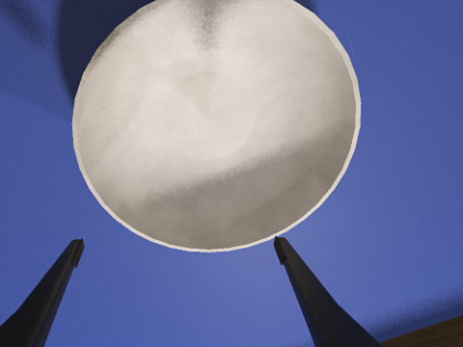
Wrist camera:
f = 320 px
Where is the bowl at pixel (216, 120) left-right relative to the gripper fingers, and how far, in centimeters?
My estimate is 3 centimeters right.
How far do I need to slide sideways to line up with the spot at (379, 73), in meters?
0.15 meters right.
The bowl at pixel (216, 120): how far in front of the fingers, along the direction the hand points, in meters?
Still 0.11 meters.
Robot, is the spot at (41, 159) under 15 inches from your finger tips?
Yes
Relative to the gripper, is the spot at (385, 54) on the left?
No
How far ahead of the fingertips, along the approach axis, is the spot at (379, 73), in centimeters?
It's 11 centimeters.
